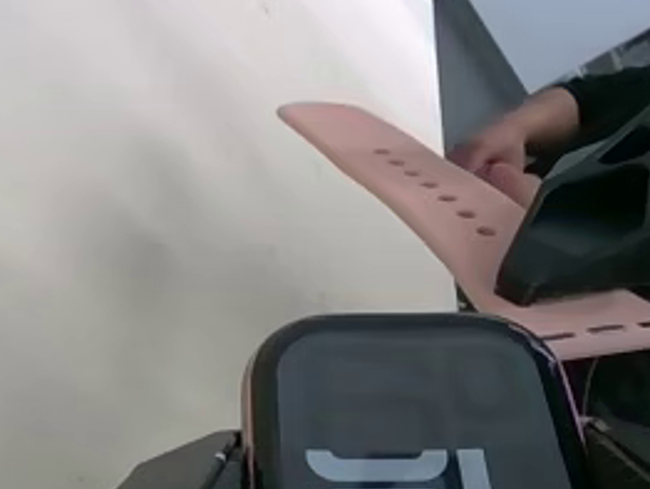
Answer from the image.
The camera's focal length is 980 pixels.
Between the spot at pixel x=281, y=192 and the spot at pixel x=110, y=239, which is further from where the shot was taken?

The spot at pixel x=281, y=192.

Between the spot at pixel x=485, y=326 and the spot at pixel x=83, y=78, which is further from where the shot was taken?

The spot at pixel x=83, y=78.

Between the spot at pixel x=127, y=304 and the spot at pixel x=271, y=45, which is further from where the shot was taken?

The spot at pixel x=271, y=45.

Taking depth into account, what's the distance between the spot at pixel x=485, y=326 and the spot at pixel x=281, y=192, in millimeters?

156 mm.

